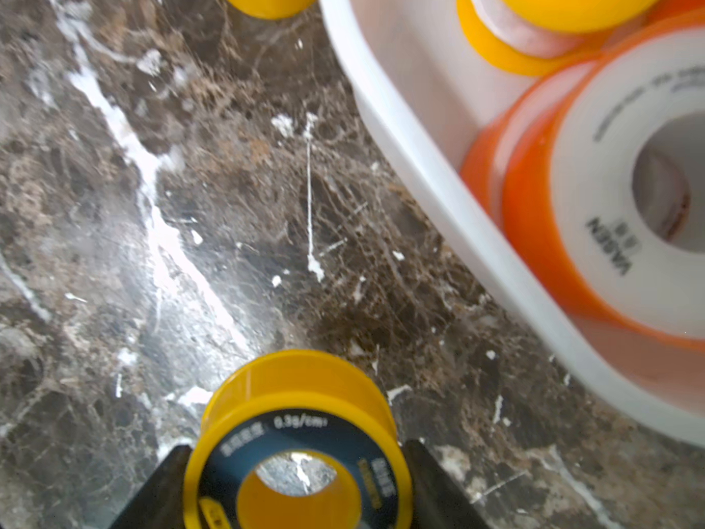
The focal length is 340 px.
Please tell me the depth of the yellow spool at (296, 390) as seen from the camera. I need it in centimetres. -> 7.4 centimetres
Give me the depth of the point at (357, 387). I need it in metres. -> 0.084 metres
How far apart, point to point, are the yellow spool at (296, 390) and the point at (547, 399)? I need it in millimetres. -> 118 millimetres
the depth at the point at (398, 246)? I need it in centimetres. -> 14.3 centimetres
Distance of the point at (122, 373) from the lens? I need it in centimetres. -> 13.9 centimetres
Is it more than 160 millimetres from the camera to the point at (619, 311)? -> no
